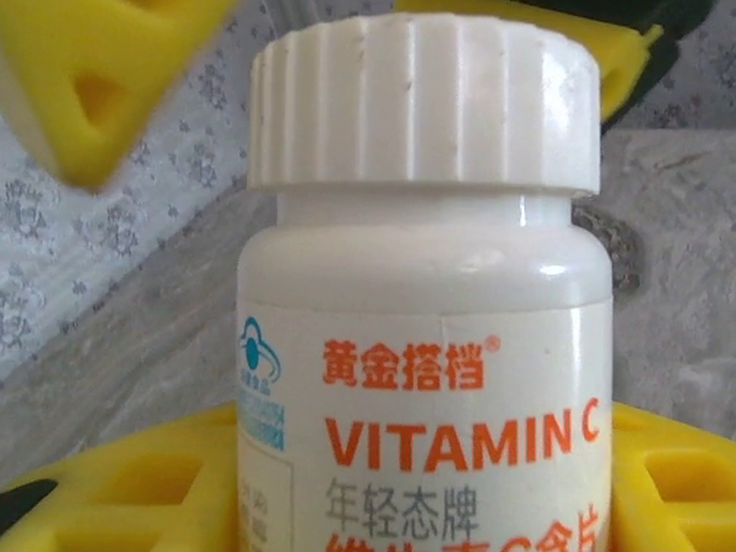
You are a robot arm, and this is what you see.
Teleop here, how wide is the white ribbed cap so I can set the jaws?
Maybe 15 millimeters.
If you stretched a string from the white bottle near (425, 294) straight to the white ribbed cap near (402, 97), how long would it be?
About 17 millimeters, straight-line.
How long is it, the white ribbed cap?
Around 37 millimeters long.
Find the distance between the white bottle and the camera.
Roughly 49 millimeters from the viewpoint.
